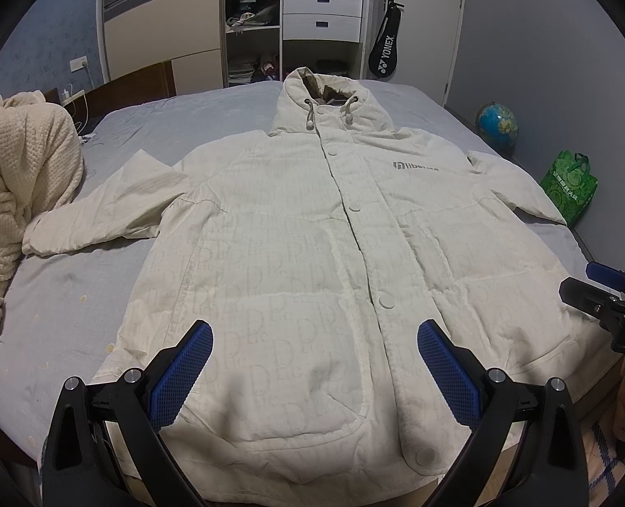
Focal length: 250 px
Q1. What's the distance from my viewpoint to the bed at <218, 108>, in centimetres? Reply in plain English.
A1. In camera coordinates, the bed at <218, 108> has a depth of 68.7cm.

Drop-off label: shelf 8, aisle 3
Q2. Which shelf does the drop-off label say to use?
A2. The label says shelf 8.

Q3. Need depth of the white hooded coat at <316, 247> from the camera. Report lengths in centimetres. Reply in plain English.
A3. The image puts the white hooded coat at <316, 247> at a depth of 25.9cm.

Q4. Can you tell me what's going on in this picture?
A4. A pale hooded jacket is spread out on a bed in a bedroom, with black robot grippers with blue pads in the foreground.

Q5. is point <231, 243> more distant from the lens than point <386, 450>
Write 1 for yes and 0 for no.
A5. 1

Q6. how much further back is point <487, 99> compared to point <417, 295>
Report lengths in centimetres. Reply in plain English.
A6. Subtracting the depth of point <417, 295> from that of point <487, 99> gives 118.6cm.

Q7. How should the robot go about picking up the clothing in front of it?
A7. Pinch the fabric gently and lift slowly.

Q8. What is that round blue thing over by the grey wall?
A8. It is a globe.

